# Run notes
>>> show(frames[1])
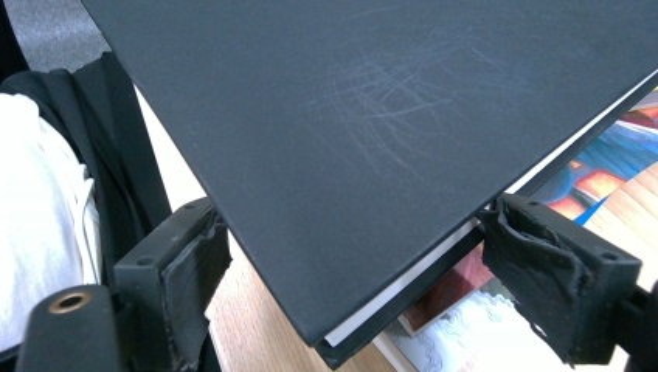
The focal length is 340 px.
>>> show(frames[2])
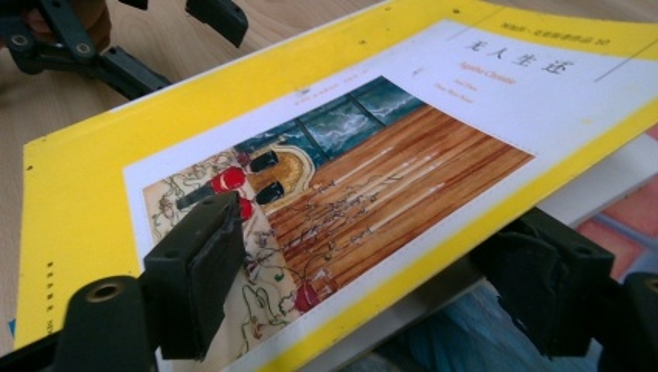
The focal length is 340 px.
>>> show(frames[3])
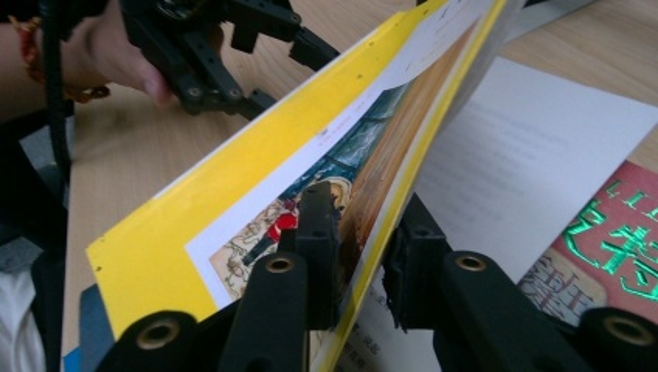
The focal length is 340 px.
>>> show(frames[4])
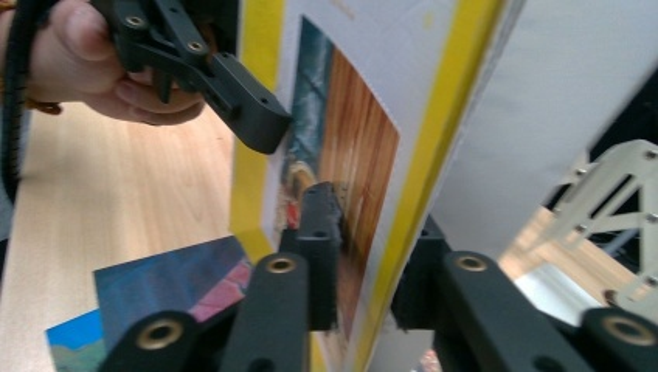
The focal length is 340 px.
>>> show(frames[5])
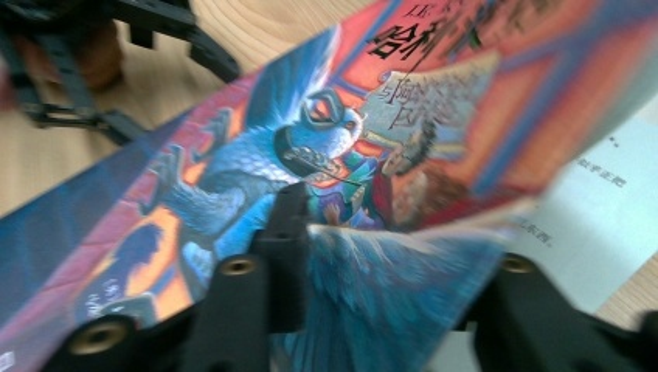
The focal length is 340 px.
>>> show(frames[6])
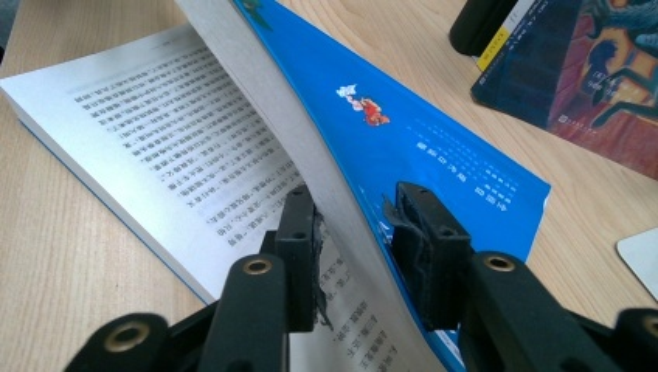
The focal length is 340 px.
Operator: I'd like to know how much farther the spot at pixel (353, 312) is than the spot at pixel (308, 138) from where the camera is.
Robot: 2.3 in.
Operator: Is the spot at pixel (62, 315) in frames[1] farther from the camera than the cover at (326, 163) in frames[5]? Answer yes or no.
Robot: No.
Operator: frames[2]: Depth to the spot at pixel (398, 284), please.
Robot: 3.2 in.
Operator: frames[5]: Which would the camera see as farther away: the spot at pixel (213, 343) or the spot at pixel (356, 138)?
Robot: The spot at pixel (356, 138).
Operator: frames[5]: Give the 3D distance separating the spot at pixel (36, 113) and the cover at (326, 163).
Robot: 6.4 in.
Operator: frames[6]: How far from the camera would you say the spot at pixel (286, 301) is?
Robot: 2.4 in.
